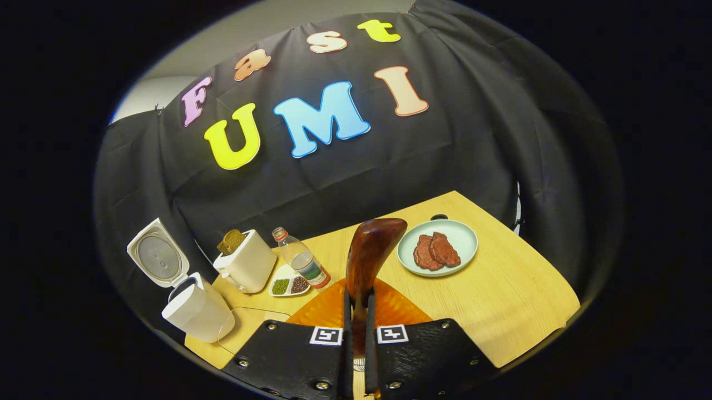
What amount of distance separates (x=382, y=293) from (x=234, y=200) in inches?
35.66

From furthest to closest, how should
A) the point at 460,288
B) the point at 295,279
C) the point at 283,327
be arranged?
the point at 295,279
the point at 460,288
the point at 283,327

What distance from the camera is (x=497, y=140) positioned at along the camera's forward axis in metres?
0.525

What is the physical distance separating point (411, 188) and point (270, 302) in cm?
71.7

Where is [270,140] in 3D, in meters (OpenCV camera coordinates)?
(-0.377, -0.309, 0.664)

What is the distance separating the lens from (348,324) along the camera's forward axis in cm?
7.4

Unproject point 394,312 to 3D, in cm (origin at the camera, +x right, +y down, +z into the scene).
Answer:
(2.1, 7.3, 8.5)

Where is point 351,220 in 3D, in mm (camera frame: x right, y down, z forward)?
(-26, 90, 796)

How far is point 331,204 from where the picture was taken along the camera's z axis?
766 millimetres

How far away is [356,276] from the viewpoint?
0.327 feet

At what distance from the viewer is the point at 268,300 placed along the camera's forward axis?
1.355 ft

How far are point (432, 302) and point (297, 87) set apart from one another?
0.935 metres

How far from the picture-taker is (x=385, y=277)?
1.268 ft

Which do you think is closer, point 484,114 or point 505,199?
point 484,114

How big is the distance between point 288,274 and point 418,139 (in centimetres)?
74.2

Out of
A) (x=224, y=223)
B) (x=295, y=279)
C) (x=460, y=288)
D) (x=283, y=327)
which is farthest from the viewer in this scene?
(x=224, y=223)

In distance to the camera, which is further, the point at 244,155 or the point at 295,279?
the point at 244,155

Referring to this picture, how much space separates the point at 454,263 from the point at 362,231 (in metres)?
0.330

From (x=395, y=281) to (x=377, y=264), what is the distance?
319mm

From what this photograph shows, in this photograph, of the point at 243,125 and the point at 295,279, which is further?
the point at 243,125

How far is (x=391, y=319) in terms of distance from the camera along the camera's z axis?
7.8cm

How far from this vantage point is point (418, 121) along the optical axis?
24.92 inches

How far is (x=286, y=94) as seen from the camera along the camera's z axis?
594 mm
